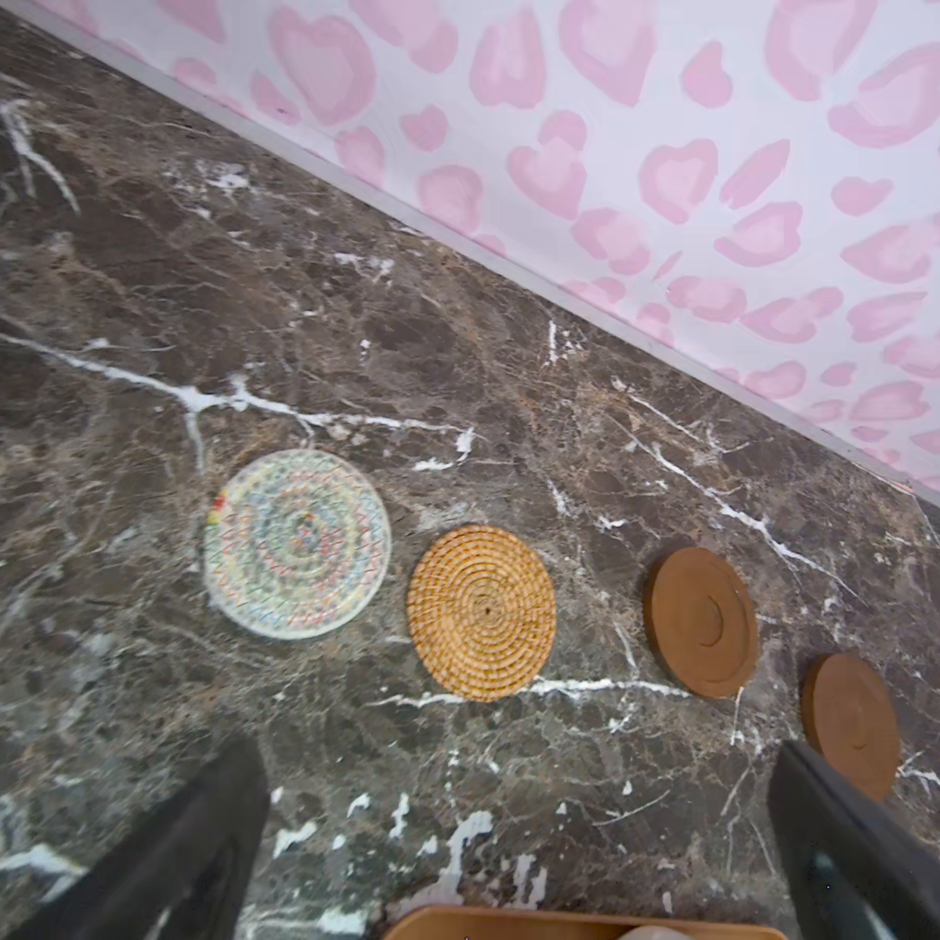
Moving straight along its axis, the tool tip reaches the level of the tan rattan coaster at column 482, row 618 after twenty-one centimetres.
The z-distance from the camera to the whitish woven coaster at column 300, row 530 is thirty-two centimetres.
